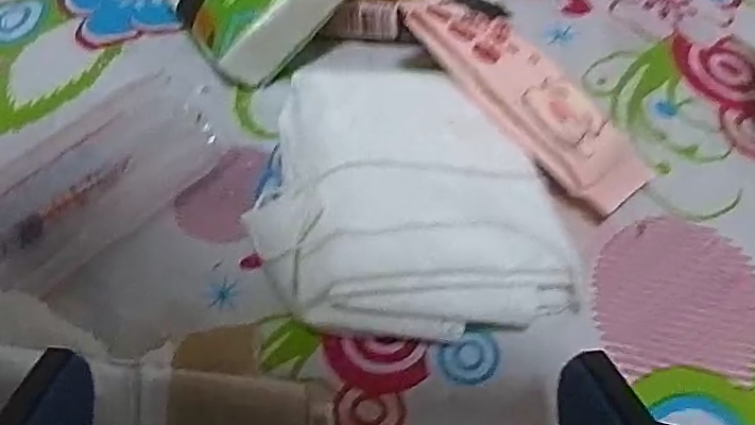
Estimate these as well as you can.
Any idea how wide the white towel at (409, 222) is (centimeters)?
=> 7.4 centimeters
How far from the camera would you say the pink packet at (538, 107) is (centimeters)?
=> 18.1 centimeters
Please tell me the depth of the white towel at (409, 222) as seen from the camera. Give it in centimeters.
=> 14.7 centimeters
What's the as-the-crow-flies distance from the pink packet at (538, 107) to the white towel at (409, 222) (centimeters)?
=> 6.2 centimeters
